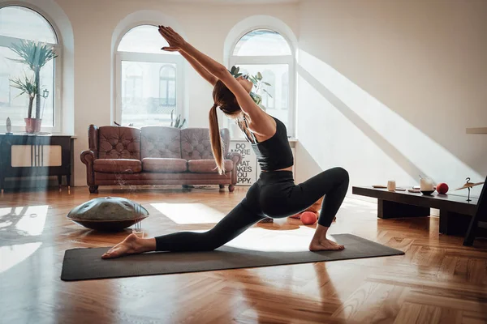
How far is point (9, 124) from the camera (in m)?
6.04
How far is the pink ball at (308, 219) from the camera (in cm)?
359.2
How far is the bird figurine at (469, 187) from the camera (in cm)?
308.0
